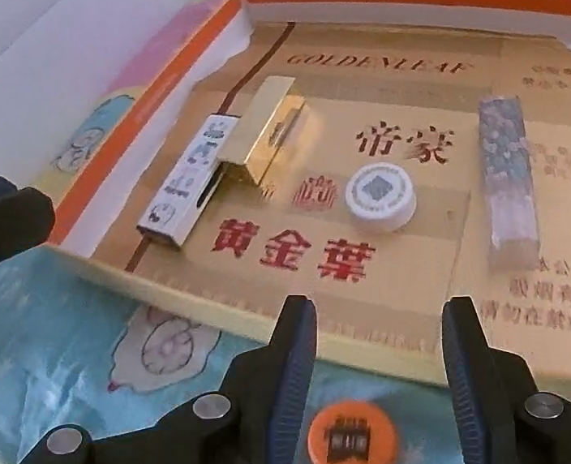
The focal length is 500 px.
Can you tell how far the surface at [341, 219] is from the camera? Reply in plain English.
Answer:
Depth: 22.2 centimetres.
Quick check: how far is the surface at [234, 456] from the surface at [341, 219]? Reply in plain English.
Answer:
Straight line: 15.5 centimetres.
Is the surface at [234, 456] more in the foreground than the surface at [124, 175]?
Answer:
Yes
